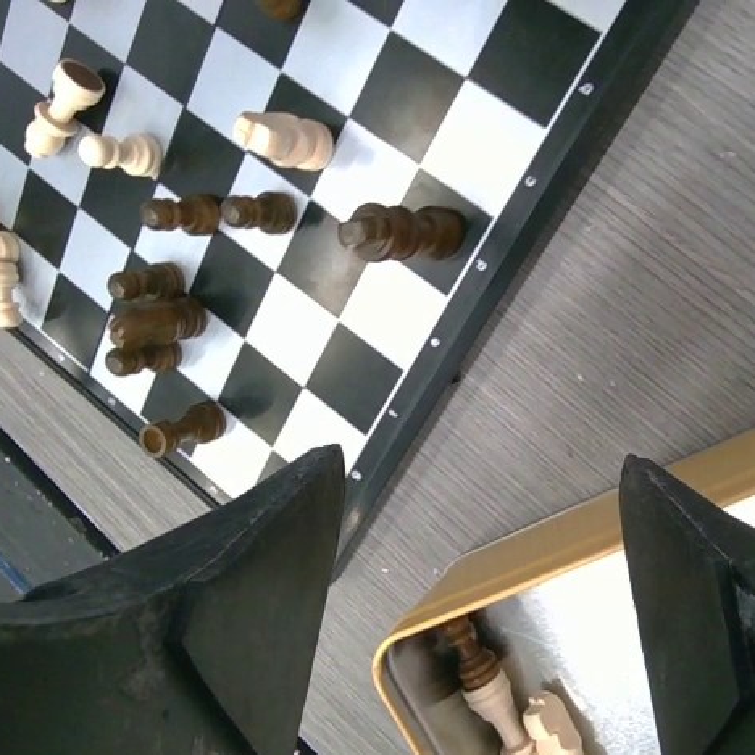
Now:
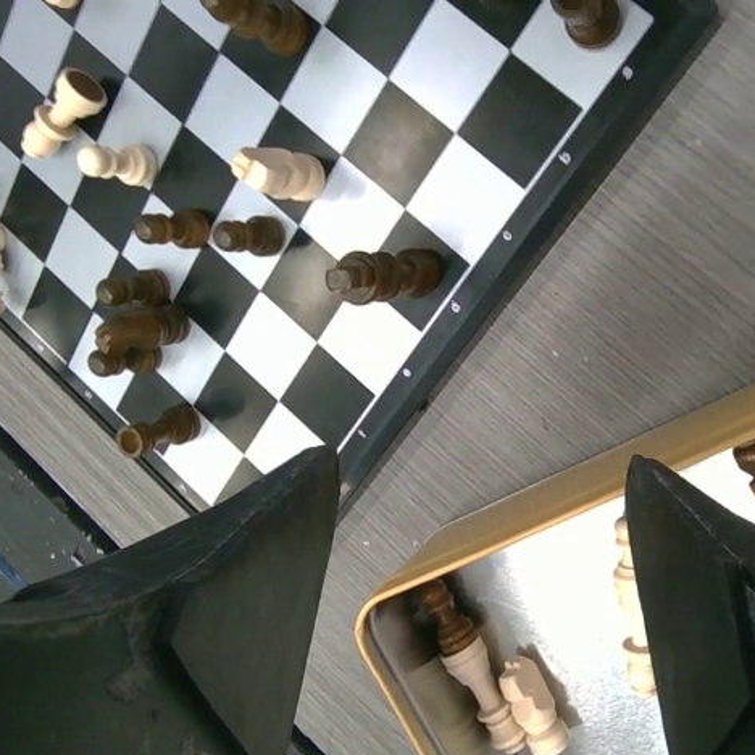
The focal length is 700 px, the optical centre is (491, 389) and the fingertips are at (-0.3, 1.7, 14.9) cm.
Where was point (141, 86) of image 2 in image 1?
[139, 72]
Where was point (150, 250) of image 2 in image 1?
[161, 243]
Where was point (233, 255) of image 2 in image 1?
[243, 234]
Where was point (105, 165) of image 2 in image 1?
[108, 154]
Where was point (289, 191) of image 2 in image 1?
[296, 157]
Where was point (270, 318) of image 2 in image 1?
[288, 299]
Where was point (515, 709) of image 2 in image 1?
[540, 747]
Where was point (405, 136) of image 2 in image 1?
[413, 89]
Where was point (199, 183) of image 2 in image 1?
[205, 168]
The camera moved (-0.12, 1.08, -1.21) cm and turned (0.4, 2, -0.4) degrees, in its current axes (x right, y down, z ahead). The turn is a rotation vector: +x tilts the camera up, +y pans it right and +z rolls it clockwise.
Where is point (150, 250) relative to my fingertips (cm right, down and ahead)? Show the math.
In image 1: (161, 243)
Lens distortion: small
With the camera's turn undone = (161, 243) rotated by (-0.4, -2, 0.4) degrees = (132, 243)
Disparity in x = 132 − 150 = -18 px
Pixels from centre = 132 − 491 = -359 px
Depth = (focal length × move right − pixels from centre × move ahead) / disparity = (700 × (-0.12) − (-359) × (-1.21)) / (-18) = (-84 − 434.39) / (-18) = -518.39 / (-18) = 28.8 cm
Right of the camera = (x − centre x) × depth / focal length = (150 − 491) × 28.8 / 700 = -14.0 cm
Down from the camera = (y − centre y) × depth / focal length = (250 − 389) × 28.8 / 700 = -5.7 cm
Offset = (right, down, depth) − fingertips = (-14.0, -5.7, 28.8) − (-0.3, 1.7, 14.9) = (-13.7, -7.4, 13.9) cm
Would the fingertips close on that exact spot? no
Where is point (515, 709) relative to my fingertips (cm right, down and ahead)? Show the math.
In image 1: (540, 747)
Lens distortion: small
With the camera's turn undone = (540, 747) rotated by (-0.4, -2, 0.4) degrees = (513, 753)
Disparity in y = 753 − 709 = 44 px
Pixels from centre = 753 − 389 = 364 px
Depth = (focal length × move down − pixels from centre × move ahead) / disparity = (700 × 1.08 − 364 × (-1.21)) / 44 = (756 − (-440.44)) / 44 = 1196.44 / 44 = 27.2 cm
Right of the camera = (x − centre x) × depth / focal length = (515 − 491) × 27.2 / 700 = 0.9 cm
Down from the camera = (y − centre y) × depth / focal length = (709 − 389) × 27.2 / 700 = 12.4 cm
Offset = (right, down, depth) − fingertips = (0.9, 12.4, 27.2) − (-0.3, 1.7, 14.9) = (1.2, 10.7, 12.3) cm
Would the fingertips close on that exact spot? no
